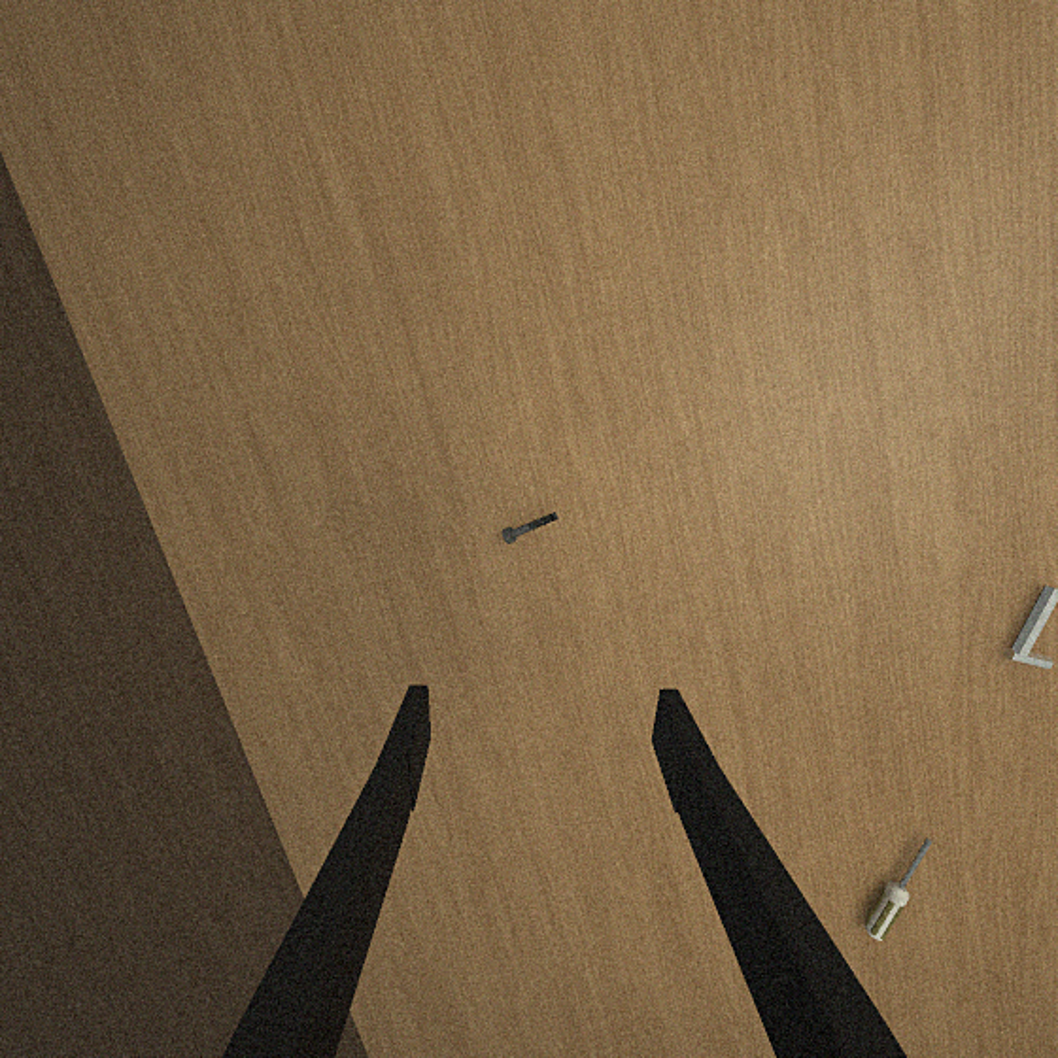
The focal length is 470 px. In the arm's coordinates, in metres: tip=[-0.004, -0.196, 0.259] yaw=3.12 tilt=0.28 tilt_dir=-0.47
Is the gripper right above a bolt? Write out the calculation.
Bolt: at (528, 528)
Spot straight below the gripper: (597, 549)
Error right in the picture ≈ -0.048 m
Error up in the picture ≈ 0.013 m
Picture right, in the arm's axes = (cos(yaw), sin(yaw)) = (cos(3.12), sin(3.12)) = (-1.000, 0.022)
Picture up, in the arm's axes = (-sin(yaw), cos(yaw)) = (-0.022, -1.000)
Move = error right × picture right + error up × picture up = -0.048 × (-1.000, 0.022) + 0.013 × (-0.022, -1.000) = (0.048, -0.014) m
New position = tip + move = (-0.004, -0.196) + (0.048, -0.014) = (0.044, -0.210) m
Length of the move = √(0.048² + (-0.014)²) = 0.050 m
Lined up (within 0.02 m)? 0.050 ≥ 0.02, so no
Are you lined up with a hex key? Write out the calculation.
Hex key: at (1032, 631)
Spot straight below the gripper: (597, 549)
Error right in the picture ≈ 0.252 m
Error up in the picture ≈ -0.022 m
Picture right, in the arm's axes = (cos(yaw), sin(yaw)) = (cos(3.12), sin(3.12)) = (-1.000, 0.022)
Picture up, in the arm's axes = (-sin(yaw), cos(yaw)) = (-0.022, -1.000)
Move = error right × picture right + error up × picture up = 0.252 × (-1.000, 0.022) + (-0.022) × (-0.022, -1.000) = (-0.252, 0.028) m
New position = tip + move = (-0.004, -0.196) + (-0.252, 0.028) = (-0.256, -0.168) m
Length of the move = √((-0.252)² + 0.028²) = 0.254 m
Lined up (within 0.02 m)? 0.254 ≥ 0.02, so no
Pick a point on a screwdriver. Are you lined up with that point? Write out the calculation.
Screwdriver: at (892, 900)
Spot straight below the gripper: (597, 549)
Error right in the picture ≈ 0.220 m
Error up in the picture ≈ -0.229 m
Picture right, in the arm's axes = (cos(yaw), sin(yaw)) = (cos(3.12), sin(3.12)) = (-1.000, 0.022)
Picture up, in the arm's axes = (-sin(yaw), cos(yaw)) = (-0.022, -1.000)
Move = error right × picture right + error up × picture up = 0.220 × (-1.000, 0.022) + (-0.229) × (-0.022, -1.000) = (-0.215, 0.234) m
New position = tip + move = (-0.004, -0.196) + (-0.215, 0.234) = (-0.219, 0.038) m
Length of the move = √((-0.215)² + 0.234²) = 0.318 m
Lined up (within 0.02 m)? 0.318 ≥ 0.02, so no
